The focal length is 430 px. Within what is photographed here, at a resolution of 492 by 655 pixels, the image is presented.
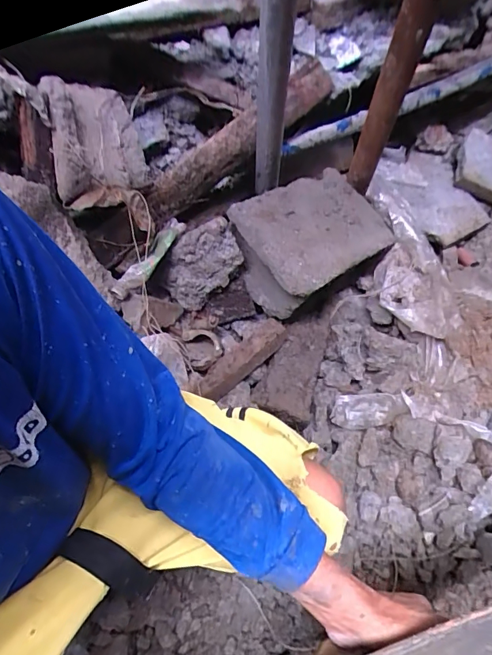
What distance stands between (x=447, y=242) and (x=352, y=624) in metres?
0.782

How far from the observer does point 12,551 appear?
1.141 feet

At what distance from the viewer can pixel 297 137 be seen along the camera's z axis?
35.12 inches

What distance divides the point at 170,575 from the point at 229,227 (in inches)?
23.54

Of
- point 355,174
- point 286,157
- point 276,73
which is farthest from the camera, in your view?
point 286,157

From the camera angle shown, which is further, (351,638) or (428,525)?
(428,525)

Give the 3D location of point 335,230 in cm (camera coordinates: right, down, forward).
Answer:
(15.9, -17.2, 77.0)

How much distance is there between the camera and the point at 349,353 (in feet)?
2.771

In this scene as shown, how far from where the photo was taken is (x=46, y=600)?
36.1cm

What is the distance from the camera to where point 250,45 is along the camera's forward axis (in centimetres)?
93.8

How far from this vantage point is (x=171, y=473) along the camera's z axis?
39.8 centimetres

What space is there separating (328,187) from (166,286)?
1.184 feet

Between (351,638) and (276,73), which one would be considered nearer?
(351,638)

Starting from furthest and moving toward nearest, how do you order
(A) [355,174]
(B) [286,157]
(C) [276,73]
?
(B) [286,157]
(A) [355,174]
(C) [276,73]

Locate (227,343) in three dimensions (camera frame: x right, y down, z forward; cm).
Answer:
(-3.6, 3.2, 83.7)

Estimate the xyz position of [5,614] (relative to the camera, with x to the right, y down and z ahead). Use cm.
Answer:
(-19.2, 23.0, 34.6)

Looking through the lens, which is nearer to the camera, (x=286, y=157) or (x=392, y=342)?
(x=392, y=342)

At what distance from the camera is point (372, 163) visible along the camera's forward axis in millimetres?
764

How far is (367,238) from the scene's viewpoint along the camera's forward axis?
2.552 feet

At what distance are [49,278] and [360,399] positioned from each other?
597 mm

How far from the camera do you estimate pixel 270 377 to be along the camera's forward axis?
77.8cm

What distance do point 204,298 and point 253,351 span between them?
0.154 metres

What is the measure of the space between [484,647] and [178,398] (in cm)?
33.8
